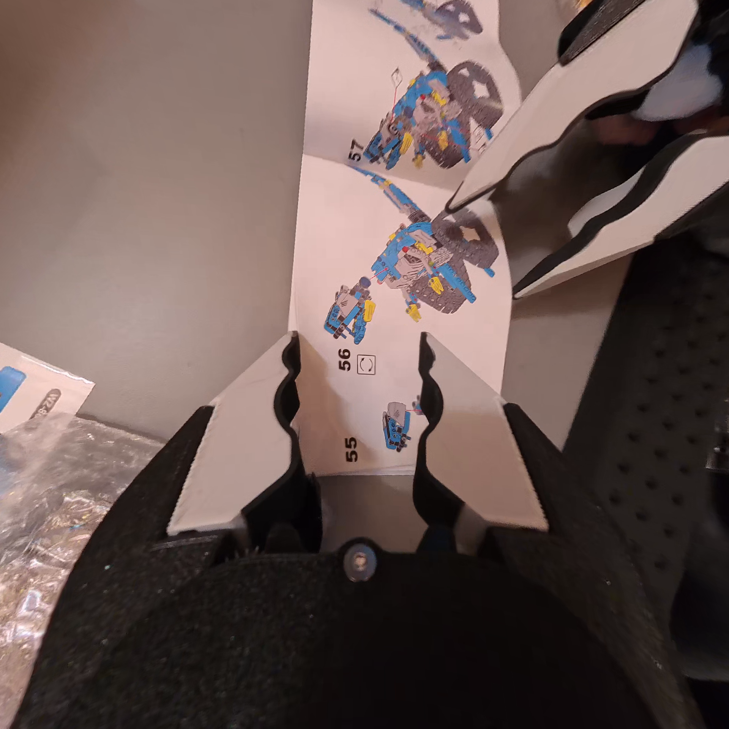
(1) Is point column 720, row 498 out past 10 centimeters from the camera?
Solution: yep
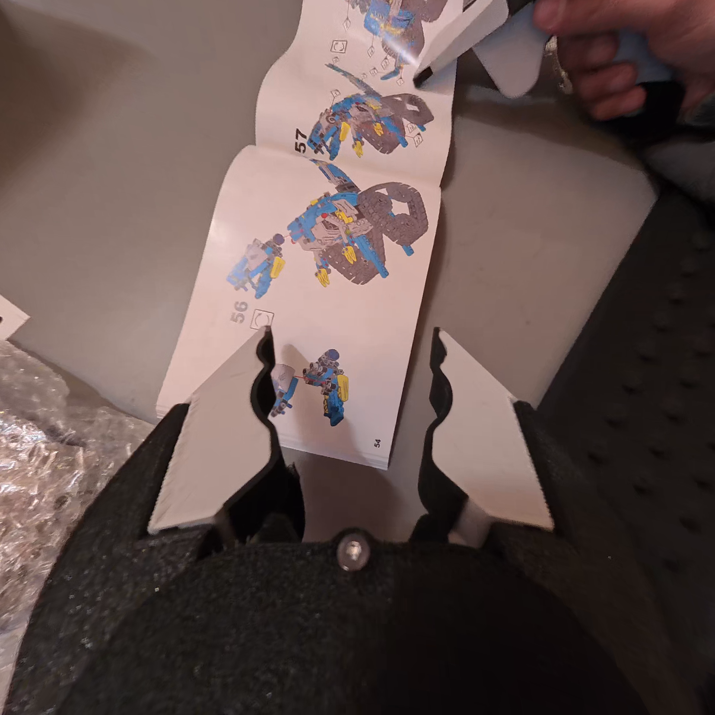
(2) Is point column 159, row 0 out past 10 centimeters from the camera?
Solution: yep
